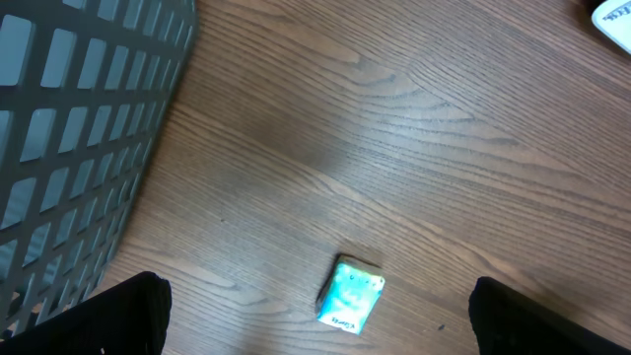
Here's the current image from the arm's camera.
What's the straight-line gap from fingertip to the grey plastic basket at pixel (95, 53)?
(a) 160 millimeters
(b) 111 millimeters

a

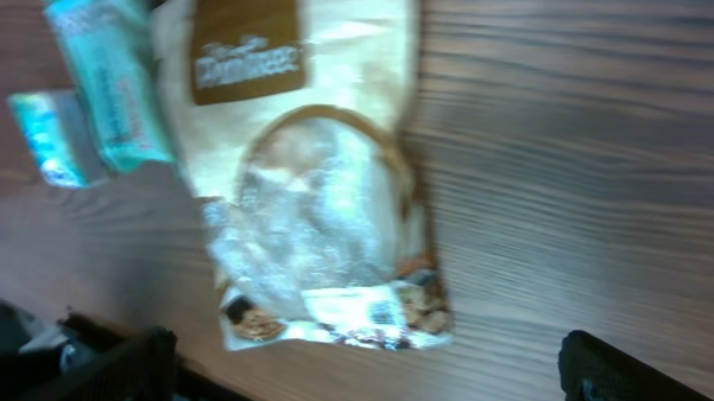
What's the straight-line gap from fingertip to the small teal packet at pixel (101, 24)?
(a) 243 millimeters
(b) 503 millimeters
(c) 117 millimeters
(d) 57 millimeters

a

